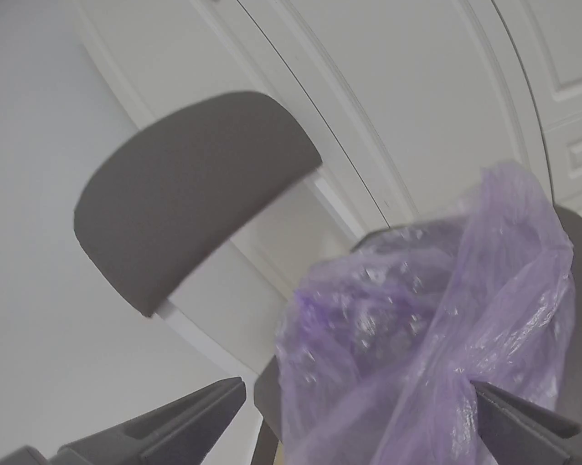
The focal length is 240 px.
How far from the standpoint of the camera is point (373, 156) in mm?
455

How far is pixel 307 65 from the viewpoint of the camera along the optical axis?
40.8 centimetres

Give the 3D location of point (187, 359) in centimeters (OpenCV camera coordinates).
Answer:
(-32.0, 35.7, 63.0)

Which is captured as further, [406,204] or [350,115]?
[406,204]

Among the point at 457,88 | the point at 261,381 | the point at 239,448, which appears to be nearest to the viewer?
the point at 261,381

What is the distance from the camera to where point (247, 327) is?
85.1cm

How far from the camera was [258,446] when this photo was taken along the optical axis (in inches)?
23.32

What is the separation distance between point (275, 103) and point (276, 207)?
238mm

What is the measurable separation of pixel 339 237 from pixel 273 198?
0.776 feet

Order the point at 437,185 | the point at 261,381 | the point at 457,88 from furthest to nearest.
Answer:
the point at 437,185 → the point at 457,88 → the point at 261,381

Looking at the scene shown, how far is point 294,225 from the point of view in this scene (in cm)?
59.0

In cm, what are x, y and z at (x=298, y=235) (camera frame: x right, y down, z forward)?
(1.8, 0.8, 60.4)

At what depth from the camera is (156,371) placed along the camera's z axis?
546 mm

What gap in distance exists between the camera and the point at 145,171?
0.995ft

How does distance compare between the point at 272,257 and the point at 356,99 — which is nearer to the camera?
the point at 356,99

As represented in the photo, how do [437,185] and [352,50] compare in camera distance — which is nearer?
[352,50]

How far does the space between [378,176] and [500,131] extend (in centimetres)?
27.4

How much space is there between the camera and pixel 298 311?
0.865 feet

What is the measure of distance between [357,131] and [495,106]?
277mm

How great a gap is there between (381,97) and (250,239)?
1.530ft

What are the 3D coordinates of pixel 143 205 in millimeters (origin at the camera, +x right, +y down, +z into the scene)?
(-190, -38, 293)

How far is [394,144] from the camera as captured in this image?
1.409 feet

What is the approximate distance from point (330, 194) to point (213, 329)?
0.589 metres
